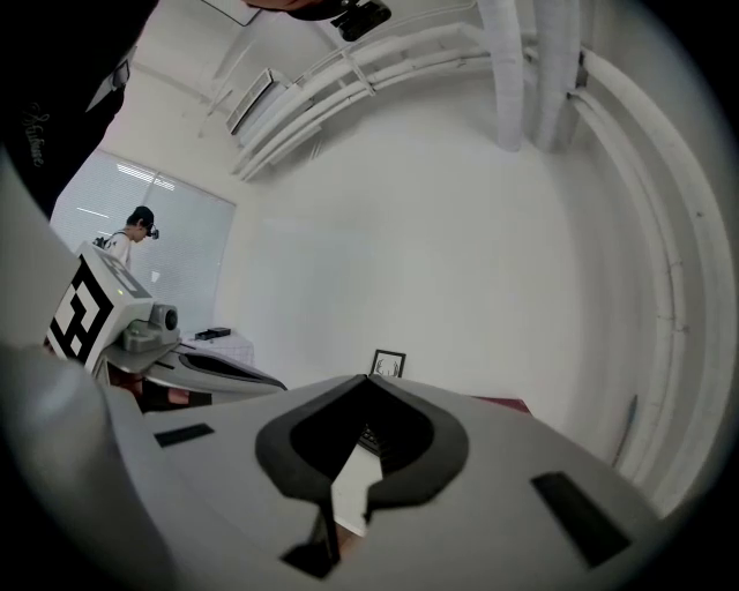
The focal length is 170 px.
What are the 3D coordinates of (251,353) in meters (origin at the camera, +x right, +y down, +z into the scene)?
(-1.133, 0.601, 1.424)

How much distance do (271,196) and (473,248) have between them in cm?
227.4

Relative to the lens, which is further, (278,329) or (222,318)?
(222,318)

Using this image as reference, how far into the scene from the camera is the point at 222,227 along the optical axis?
71.35 inches

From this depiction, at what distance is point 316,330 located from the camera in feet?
3.476

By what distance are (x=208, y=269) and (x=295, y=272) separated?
149.5 centimetres

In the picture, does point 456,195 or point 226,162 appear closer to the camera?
point 456,195

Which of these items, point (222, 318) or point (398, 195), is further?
point (222, 318)

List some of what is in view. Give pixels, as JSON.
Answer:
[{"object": "keyboard", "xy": [371, 438]}]

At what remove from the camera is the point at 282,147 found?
4.780 ft

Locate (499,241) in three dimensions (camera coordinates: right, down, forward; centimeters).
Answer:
(54.2, -20.6, 62.0)

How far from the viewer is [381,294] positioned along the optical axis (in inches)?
34.22

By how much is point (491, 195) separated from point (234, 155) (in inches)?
122.55

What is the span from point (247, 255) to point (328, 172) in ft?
4.745

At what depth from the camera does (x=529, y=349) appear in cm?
50.0

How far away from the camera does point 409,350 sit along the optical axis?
75.0 cm

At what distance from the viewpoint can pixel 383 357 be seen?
2.585 ft

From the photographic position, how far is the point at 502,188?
62.6 centimetres
